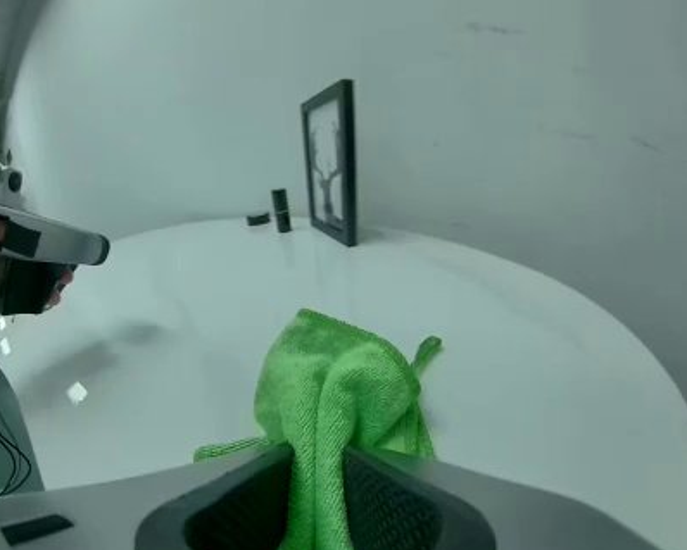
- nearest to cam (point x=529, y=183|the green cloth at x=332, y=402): The green cloth at x=332, y=402
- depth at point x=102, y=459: 9.4 cm
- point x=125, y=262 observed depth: 43.9 cm
